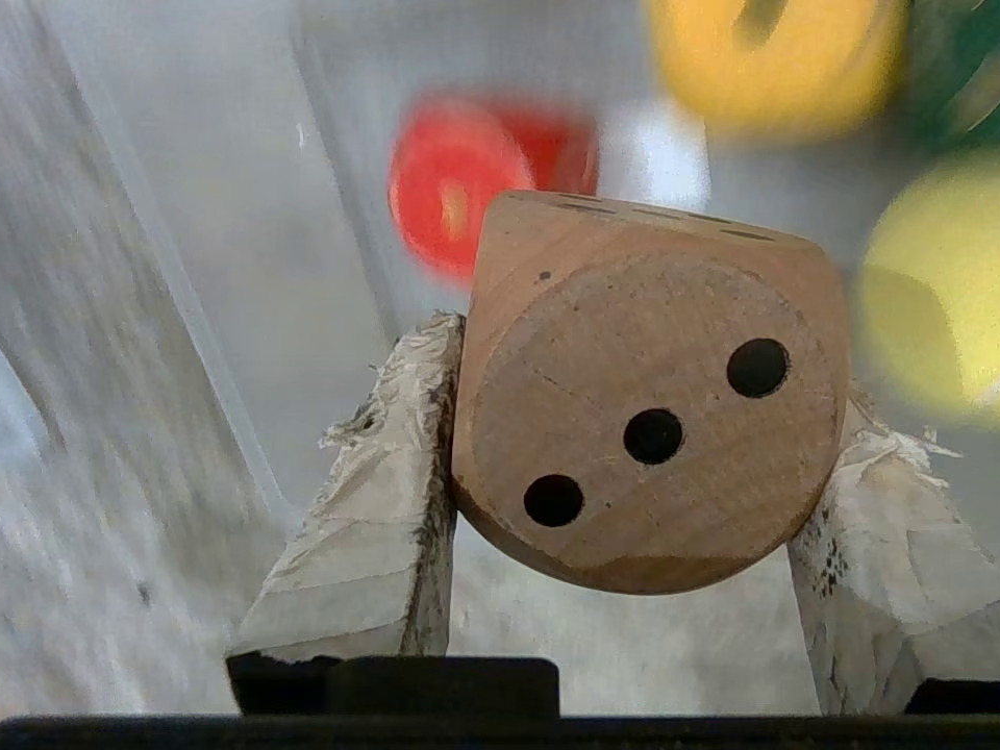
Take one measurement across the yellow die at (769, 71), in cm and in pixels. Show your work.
Real size ≈ 5.0 cm
Edges: (659, 71), (897, 71)
Size in the image = 897 - 659 = 238 px
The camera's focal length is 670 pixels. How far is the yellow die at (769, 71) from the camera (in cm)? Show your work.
Distance from the camera = focal length * real size / size in the image = 670 * 5.0 / 238 = 14.1 cm
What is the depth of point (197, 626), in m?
0.46
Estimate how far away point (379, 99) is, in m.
0.24
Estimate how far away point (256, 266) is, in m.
0.29
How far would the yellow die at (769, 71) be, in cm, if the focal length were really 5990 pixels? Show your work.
Distance from the camera = focal length * real size / size in the image = 5990 * 5.0 / 238 = 125.8 cm
